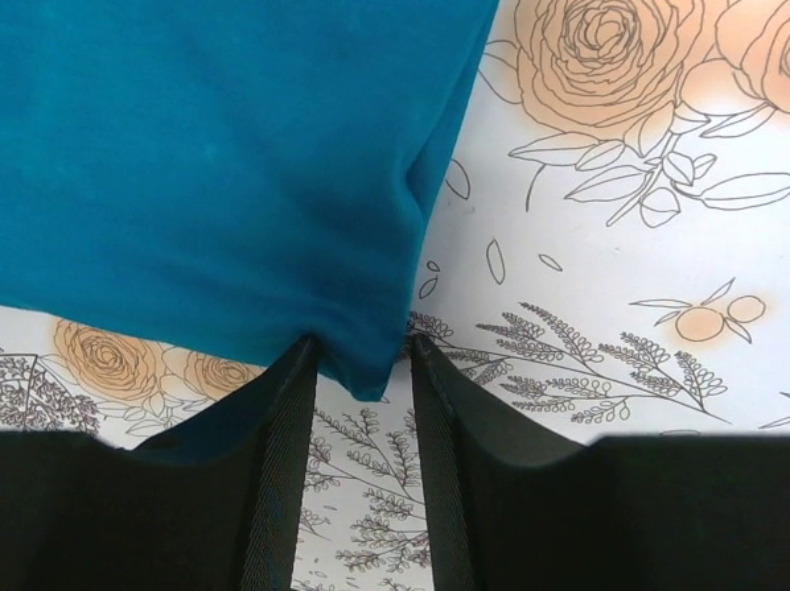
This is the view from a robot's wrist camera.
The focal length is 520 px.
Which side would I find the teal cloth at x=198, y=148 on relative to my fingers, left or right?
left
What distance is the teal cloth at x=198, y=148 from the camera at, in cm? Just the number.
13
